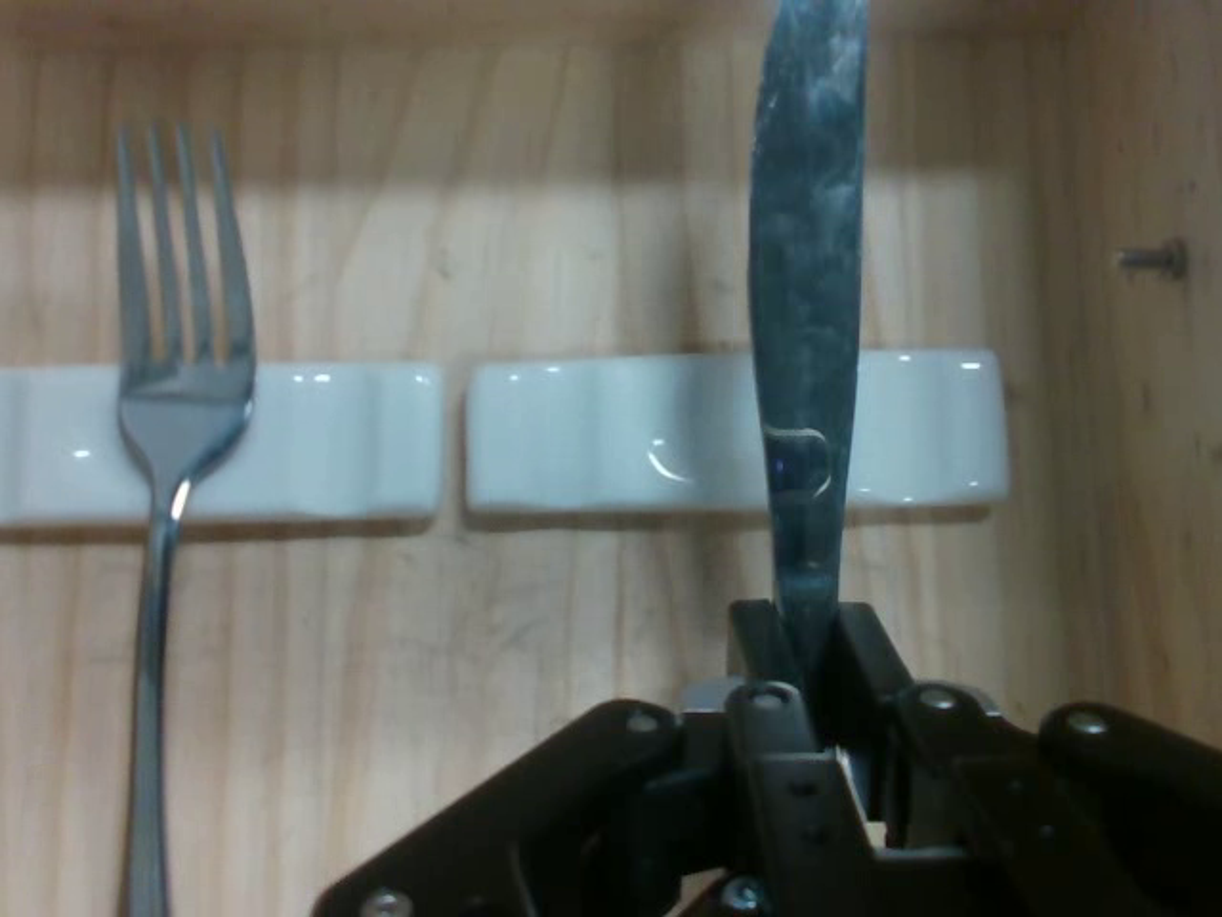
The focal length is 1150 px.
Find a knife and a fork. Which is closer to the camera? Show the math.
Knife: pixel (804, 287), depth ≈ 17.6 cm
Fork: pixel (176, 402), depth ≈ 24.7 cm
Depths: 17.6 < 24.7
Answer: knife
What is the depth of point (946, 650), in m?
0.250
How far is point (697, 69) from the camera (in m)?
0.274
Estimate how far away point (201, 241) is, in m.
0.262
